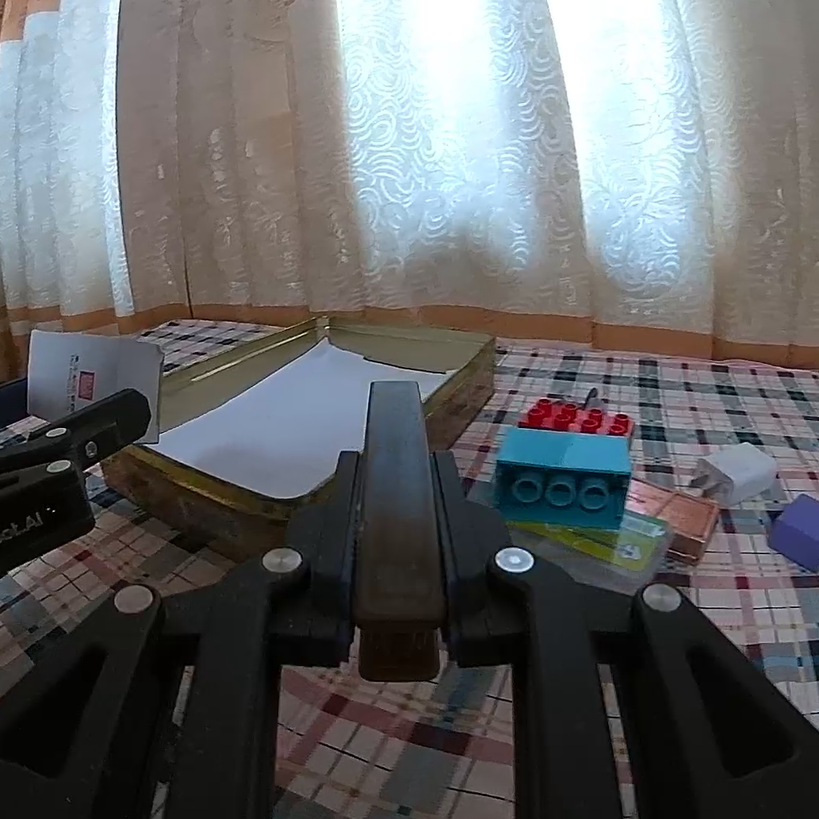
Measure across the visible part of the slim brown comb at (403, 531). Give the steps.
Physical size ≈ 1.6 cm
Edge pixels: (357, 530), (439, 533)
Size in the image = sqrt((439 - 357)^2 + (533 - 530)^2) = 82 px
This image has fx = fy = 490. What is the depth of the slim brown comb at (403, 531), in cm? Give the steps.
Depth = focal length * physical size / size in the image = 490 * 1.6 / 82 = 9.6 cm
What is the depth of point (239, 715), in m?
0.043
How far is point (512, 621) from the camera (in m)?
0.066
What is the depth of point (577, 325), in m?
0.525
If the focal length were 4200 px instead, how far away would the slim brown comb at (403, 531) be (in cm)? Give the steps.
Depth = focal length * physical size / size in the image = 4200 * 1.6 / 82 = 82.0 cm
